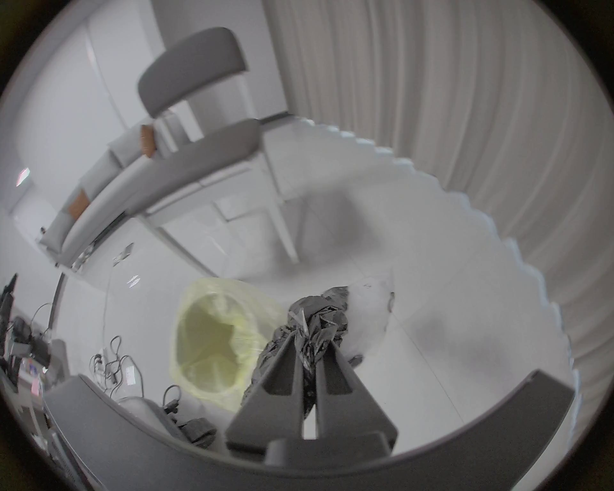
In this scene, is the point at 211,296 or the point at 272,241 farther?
the point at 272,241

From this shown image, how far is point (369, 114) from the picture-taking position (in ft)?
3.122

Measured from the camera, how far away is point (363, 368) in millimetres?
395

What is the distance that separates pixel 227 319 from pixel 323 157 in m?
1.119

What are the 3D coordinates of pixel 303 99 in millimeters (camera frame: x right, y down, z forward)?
(-28, -1608, 1462)

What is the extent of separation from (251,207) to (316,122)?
1.356 meters

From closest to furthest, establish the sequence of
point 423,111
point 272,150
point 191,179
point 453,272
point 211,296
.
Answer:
point 191,179 < point 211,296 < point 453,272 < point 423,111 < point 272,150

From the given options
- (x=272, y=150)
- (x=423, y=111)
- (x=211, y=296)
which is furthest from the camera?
(x=272, y=150)

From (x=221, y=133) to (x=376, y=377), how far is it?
849 millimetres

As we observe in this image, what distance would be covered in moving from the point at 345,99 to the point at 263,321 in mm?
1545

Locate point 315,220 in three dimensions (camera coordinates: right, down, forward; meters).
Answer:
(0.039, -0.117, 0.741)

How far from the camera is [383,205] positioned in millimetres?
728

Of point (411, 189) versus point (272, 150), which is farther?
point (272, 150)

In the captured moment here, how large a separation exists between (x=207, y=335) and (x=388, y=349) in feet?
1.635

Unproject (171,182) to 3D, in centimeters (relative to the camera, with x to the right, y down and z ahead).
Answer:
(-27.9, -13.2, 27.1)

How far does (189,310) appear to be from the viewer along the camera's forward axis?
1.069ft

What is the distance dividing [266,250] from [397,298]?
0.532 meters

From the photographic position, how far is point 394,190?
774 millimetres

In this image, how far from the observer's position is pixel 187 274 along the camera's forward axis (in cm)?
69.3

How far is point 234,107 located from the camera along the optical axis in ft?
5.302

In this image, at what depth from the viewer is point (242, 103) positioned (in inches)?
63.99

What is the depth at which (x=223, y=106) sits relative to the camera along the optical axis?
154.2 cm

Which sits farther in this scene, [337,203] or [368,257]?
[337,203]
